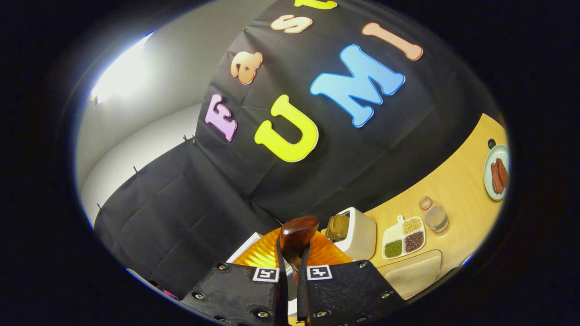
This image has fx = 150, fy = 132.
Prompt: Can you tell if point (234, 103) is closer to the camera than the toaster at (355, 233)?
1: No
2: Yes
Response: 1

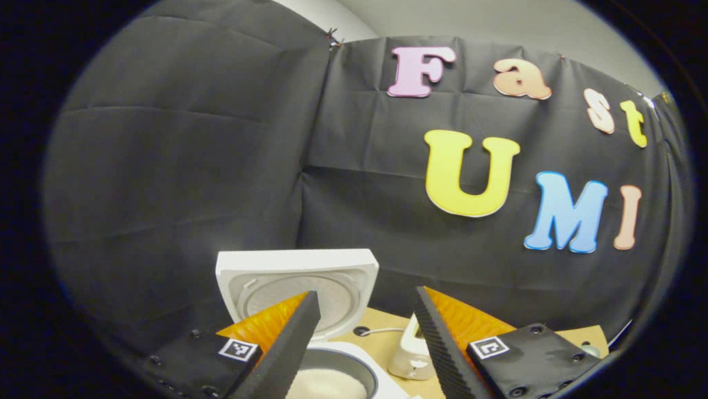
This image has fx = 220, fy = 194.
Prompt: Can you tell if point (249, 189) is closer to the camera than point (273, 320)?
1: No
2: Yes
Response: 1

